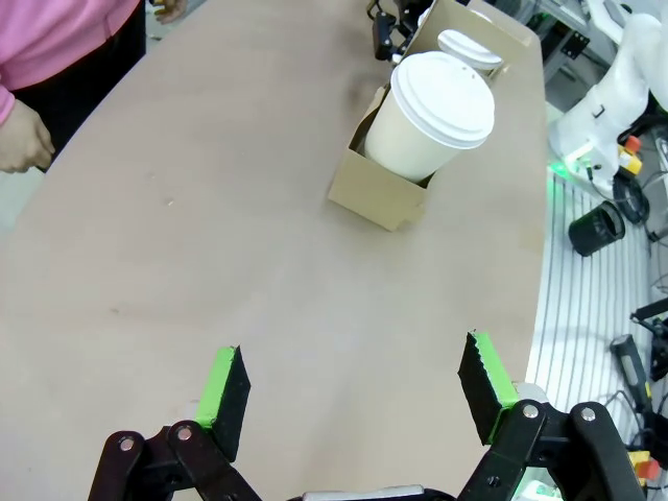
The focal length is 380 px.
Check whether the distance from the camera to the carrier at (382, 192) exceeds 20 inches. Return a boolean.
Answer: False
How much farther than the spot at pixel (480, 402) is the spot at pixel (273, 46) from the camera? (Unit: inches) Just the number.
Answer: 14.9
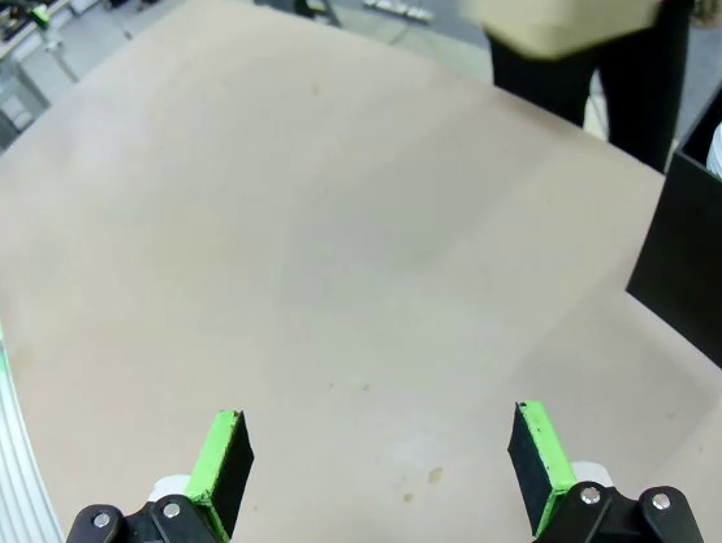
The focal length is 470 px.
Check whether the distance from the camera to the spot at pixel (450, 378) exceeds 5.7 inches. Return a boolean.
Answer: True
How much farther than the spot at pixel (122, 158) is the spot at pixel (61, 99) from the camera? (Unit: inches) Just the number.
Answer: 8.4
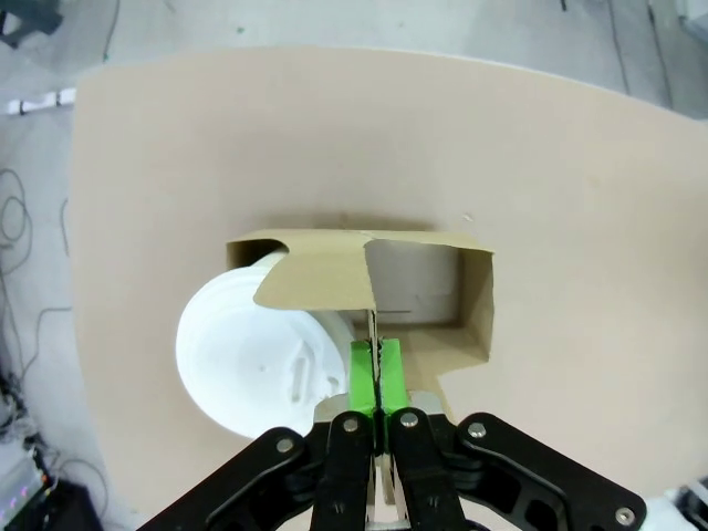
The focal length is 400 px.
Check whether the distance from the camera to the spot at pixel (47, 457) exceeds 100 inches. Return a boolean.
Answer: False
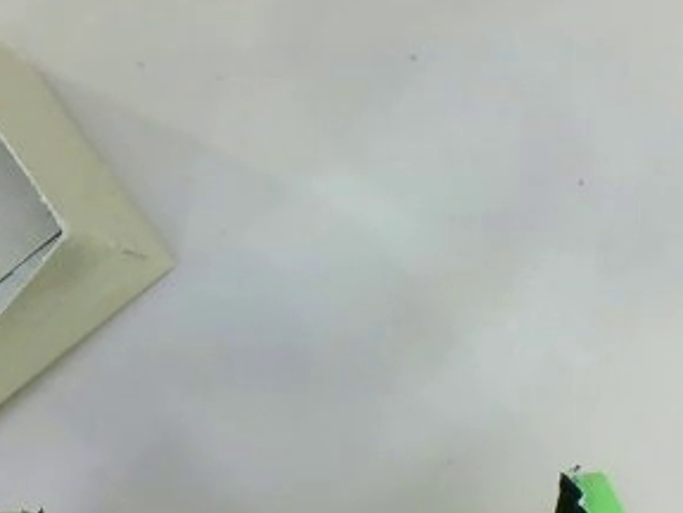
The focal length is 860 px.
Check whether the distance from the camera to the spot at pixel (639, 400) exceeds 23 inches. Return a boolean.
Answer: False
